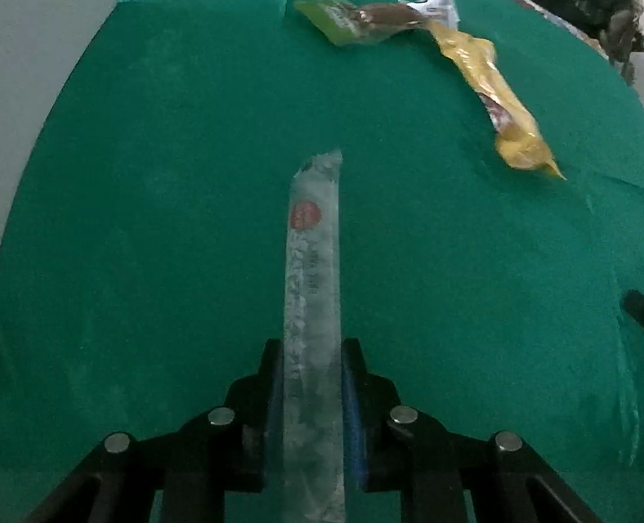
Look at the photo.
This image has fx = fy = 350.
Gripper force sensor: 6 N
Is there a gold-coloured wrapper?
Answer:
Yes, near the top right.
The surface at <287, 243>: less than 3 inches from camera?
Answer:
nope
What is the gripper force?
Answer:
The gripper force is 6 N.
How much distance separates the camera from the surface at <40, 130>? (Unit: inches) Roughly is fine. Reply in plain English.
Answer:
The distance from the camera to the surface at <40, 130> is 6 inches.
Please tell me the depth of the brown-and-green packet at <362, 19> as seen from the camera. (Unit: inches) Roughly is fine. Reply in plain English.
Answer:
The brown-and-green packet at <362, 19> has a depth from the camera of 8 inches.
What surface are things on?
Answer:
A plain green surface
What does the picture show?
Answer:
A black two-fingered gripper is around a long, clear plastic packet with a red dot, with crumpled colourful wrappers further back on a green surface.
